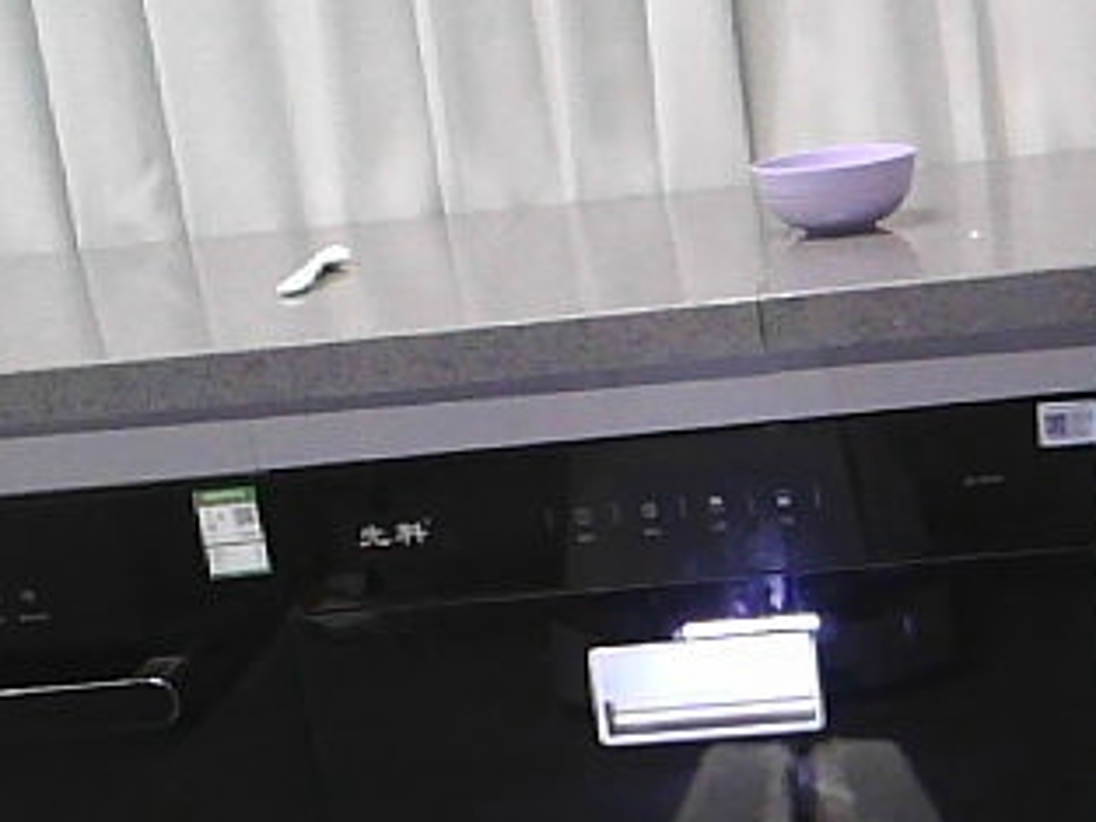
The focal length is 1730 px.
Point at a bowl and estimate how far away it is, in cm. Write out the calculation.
Pixel: (828, 194)
Opposite edges: (762, 201), (907, 180)
Apparent size = sqrt((907 - 762)**2 + (201 - 180)**2) = 147 px
Real size ~ 11.4 cm
Distance from the camera = focal length * real size / apparent size = 1730 * 11.4 / 147 = 134.2 cm
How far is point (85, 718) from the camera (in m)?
1.247
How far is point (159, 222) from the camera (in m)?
1.832
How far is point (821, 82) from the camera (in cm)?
175.6
